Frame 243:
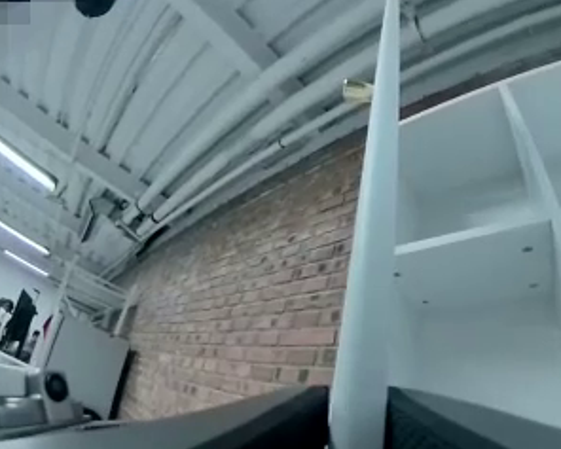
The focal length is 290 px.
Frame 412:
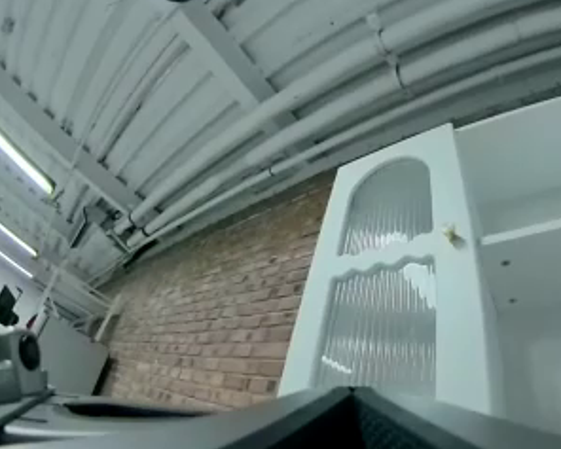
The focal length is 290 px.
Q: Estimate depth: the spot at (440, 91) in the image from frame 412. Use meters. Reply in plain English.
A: Around 0.99 metres.
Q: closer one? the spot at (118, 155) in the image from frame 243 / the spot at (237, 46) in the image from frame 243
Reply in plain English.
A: The spot at (237, 46) in the image from frame 243 is closer to the camera.
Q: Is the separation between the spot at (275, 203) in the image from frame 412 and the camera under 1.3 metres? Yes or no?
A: no
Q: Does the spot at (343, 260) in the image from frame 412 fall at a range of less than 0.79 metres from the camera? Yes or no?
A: yes
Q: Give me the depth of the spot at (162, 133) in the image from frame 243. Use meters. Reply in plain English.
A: Somewhere near 2.23 metres.
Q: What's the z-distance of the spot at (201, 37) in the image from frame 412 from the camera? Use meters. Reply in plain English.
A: 1.35 metres.
